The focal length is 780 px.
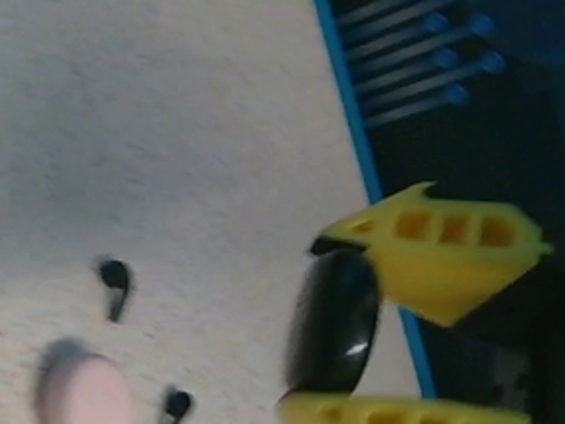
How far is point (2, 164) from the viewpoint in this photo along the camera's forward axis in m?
0.357

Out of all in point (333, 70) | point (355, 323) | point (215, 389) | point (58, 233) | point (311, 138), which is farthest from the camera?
point (333, 70)

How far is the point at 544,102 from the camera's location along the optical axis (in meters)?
0.765

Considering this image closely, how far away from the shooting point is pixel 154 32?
507mm

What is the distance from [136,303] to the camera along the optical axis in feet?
1.380

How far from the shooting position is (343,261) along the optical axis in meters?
0.231

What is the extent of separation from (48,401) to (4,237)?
3.07 inches

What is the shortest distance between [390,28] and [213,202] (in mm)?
381

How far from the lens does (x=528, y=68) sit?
2.522ft

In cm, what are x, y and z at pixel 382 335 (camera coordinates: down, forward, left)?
(11.1, 71.7, -8.7)

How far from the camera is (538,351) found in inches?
10.39

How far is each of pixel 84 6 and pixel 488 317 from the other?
0.983ft

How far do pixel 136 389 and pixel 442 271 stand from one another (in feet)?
0.701

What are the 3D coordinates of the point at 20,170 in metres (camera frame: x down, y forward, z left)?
(-0.021, 0.367, 0.128)

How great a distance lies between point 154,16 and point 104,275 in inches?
7.84

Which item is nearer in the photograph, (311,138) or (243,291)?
(243,291)

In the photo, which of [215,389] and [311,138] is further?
[311,138]

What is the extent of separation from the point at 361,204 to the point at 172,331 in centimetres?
34.4

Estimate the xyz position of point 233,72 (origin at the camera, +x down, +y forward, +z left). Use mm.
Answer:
(-105, 593, 38)

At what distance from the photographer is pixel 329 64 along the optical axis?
30.50 inches

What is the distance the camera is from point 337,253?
236 millimetres

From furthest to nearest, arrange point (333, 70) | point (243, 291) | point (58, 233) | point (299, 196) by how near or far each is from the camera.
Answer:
point (333, 70) > point (299, 196) > point (243, 291) > point (58, 233)
